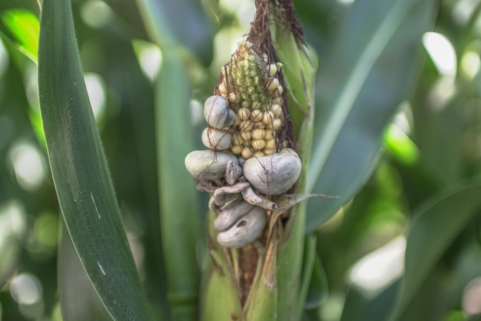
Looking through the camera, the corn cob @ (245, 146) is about 47.5 cm away.
